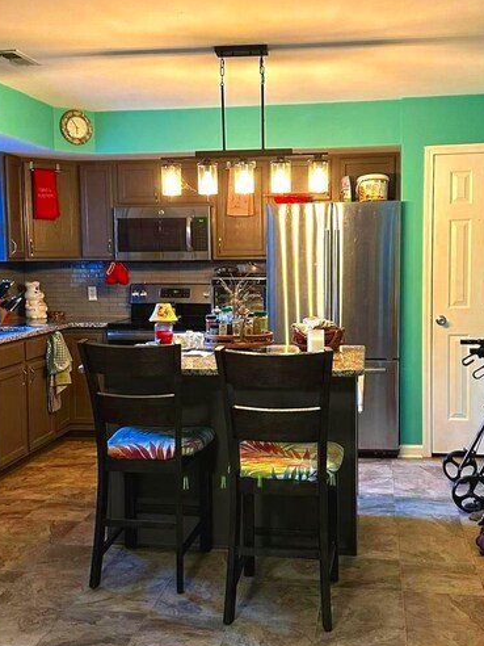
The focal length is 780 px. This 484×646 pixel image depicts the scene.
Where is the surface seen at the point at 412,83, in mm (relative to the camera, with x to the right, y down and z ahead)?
(1078, -1510, 4938)

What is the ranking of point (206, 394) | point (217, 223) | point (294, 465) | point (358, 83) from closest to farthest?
1. point (294, 465)
2. point (206, 394)
3. point (358, 83)
4. point (217, 223)

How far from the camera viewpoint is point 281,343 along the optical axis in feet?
17.6

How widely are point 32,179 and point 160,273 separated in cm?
123

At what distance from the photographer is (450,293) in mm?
5362

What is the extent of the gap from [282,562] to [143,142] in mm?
3464

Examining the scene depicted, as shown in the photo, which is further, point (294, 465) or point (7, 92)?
point (7, 92)

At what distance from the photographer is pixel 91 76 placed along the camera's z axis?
4.73m

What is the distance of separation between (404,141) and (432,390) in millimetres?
1732

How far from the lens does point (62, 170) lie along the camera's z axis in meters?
6.14

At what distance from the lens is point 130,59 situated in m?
4.30

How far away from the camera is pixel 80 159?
6148mm

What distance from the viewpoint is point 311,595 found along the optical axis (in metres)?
3.26

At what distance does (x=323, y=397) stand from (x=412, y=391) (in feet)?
9.03

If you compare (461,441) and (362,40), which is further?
(461,441)

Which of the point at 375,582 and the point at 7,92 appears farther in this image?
the point at 7,92

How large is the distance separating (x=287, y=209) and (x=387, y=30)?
1.80 meters

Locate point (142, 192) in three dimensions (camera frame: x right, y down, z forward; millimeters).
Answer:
(-773, -1012, 6109)

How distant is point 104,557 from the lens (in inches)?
146

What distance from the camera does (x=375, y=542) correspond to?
383 centimetres

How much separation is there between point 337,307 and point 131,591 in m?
2.68

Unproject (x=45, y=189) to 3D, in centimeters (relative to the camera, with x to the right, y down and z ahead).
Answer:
(-150, -102, 603)

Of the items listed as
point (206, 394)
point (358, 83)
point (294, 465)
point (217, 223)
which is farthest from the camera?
point (217, 223)
